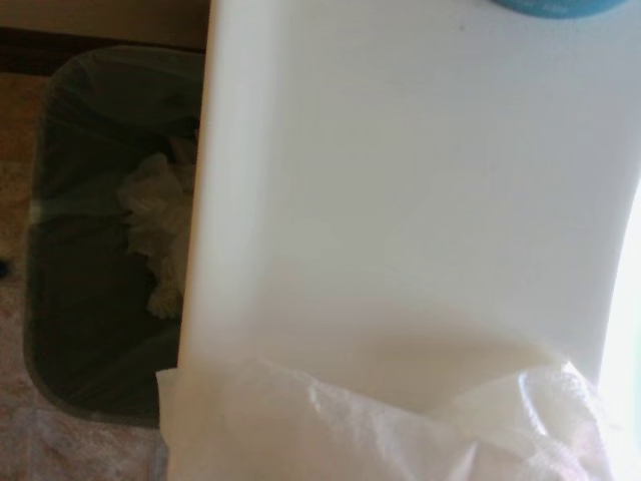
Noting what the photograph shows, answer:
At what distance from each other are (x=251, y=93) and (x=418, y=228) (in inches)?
2.06

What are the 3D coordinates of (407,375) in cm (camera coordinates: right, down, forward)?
(2.0, 3.4, 15.5)

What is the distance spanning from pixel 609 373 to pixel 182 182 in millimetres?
693

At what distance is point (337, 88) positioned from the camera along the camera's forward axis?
14.6cm

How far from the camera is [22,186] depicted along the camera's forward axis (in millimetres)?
977

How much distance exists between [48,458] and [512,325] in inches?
41.63

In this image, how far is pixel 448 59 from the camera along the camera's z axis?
0.146 metres

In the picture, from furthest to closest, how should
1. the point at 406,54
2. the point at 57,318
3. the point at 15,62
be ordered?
1. the point at 15,62
2. the point at 57,318
3. the point at 406,54

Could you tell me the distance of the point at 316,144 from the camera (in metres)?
0.147

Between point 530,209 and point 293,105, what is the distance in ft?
0.209

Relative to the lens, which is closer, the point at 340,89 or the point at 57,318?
the point at 340,89

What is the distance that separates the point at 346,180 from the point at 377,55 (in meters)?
0.031

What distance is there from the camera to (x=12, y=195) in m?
0.978

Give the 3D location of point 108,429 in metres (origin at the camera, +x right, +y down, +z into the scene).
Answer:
(-0.366, 0.307, 1.006)

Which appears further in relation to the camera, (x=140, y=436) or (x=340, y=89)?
(x=140, y=436)

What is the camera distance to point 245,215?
0.483ft

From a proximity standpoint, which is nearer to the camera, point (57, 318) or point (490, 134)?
point (490, 134)

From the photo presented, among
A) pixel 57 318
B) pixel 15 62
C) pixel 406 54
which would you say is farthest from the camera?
pixel 15 62

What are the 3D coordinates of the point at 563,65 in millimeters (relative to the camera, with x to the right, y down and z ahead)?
(56, -43, 146)

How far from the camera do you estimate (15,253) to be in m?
0.985

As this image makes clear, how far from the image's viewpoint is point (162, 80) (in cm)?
61.0

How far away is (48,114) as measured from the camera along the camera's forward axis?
23.33 inches

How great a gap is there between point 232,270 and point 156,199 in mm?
640
